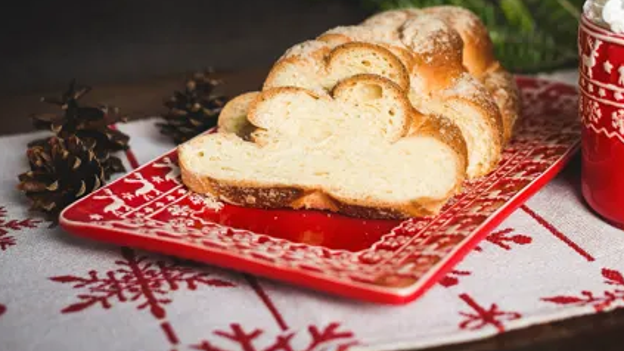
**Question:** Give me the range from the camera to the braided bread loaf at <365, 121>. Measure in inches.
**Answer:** Somewhere near 25.9 in.

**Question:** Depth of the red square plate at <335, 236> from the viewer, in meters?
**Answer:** It's about 0.629 m away.

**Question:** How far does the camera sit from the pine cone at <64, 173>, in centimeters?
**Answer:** The camera is 66.9 cm from the pine cone at <64, 173>.

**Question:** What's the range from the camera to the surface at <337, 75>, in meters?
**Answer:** 0.684 m.

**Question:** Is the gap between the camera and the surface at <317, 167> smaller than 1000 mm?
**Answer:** yes

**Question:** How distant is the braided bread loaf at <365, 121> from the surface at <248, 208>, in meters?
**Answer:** Around 0.069 m.

